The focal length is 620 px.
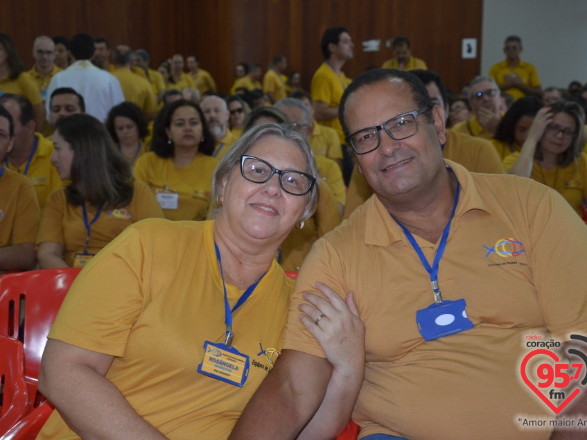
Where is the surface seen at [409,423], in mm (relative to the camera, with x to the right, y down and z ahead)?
(320, 562, 1715)

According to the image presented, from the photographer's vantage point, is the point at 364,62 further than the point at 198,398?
Yes

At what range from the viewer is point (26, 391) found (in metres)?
1.94

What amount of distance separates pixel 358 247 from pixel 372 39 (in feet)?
37.5

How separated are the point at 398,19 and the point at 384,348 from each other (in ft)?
38.9

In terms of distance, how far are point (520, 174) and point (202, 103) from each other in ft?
10.6

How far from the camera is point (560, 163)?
435cm

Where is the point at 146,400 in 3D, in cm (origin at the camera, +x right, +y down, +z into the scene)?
(-39, 48, 165)

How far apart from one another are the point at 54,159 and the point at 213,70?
976 cm

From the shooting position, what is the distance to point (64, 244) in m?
3.41

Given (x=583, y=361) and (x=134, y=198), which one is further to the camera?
(x=134, y=198)

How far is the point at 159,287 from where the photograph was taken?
5.52 ft

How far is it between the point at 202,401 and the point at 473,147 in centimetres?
260

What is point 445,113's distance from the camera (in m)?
4.17

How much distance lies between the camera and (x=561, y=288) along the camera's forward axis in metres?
1.67

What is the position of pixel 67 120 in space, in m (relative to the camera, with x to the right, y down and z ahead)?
(-1.26, -0.55, 3.46)

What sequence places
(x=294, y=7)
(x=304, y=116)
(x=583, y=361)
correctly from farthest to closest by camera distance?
(x=294, y=7) → (x=304, y=116) → (x=583, y=361)

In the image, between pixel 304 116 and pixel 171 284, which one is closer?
pixel 171 284

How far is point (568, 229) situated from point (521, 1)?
1310 cm

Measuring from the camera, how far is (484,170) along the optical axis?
3.65m

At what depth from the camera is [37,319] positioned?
93.7 inches

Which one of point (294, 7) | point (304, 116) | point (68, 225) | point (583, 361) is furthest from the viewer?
point (294, 7)

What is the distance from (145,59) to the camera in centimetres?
1033
